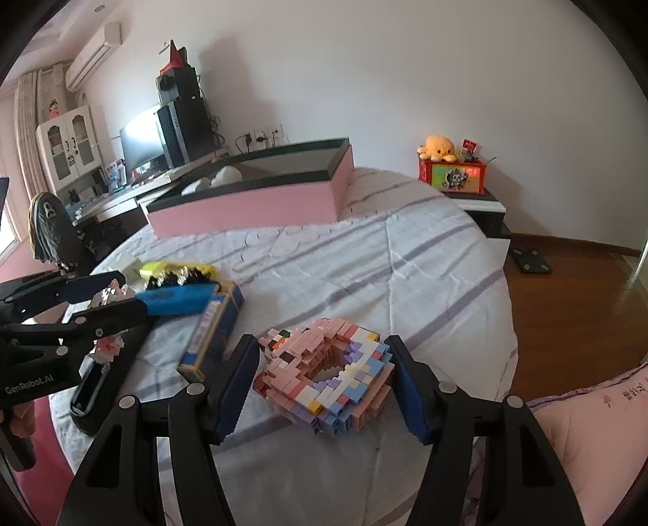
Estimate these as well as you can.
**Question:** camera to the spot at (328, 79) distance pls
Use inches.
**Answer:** ~39 inches

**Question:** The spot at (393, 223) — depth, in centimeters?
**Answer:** ~23 centimeters

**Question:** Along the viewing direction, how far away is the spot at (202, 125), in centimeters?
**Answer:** ~110 centimeters

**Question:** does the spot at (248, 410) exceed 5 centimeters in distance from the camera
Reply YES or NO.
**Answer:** YES

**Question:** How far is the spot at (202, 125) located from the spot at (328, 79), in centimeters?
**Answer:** ~73 centimeters

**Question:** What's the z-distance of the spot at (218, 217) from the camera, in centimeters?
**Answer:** ~28 centimeters

